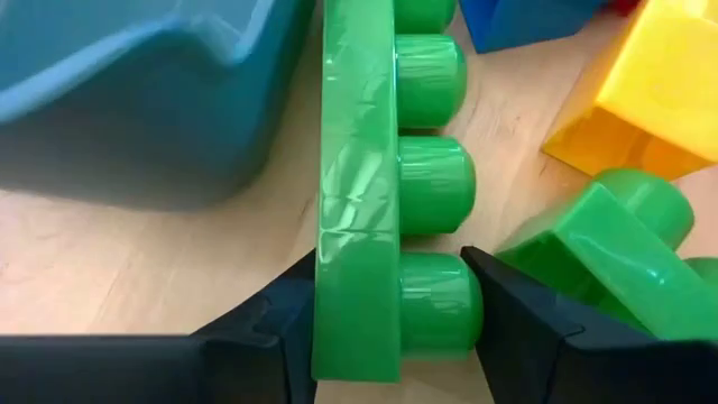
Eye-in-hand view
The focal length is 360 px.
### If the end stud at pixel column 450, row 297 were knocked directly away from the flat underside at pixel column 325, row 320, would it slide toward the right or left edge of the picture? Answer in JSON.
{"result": "right"}

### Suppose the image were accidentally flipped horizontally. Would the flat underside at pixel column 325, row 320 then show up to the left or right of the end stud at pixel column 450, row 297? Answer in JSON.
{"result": "right"}

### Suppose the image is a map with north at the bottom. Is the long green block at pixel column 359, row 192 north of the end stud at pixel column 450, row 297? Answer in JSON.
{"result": "no"}

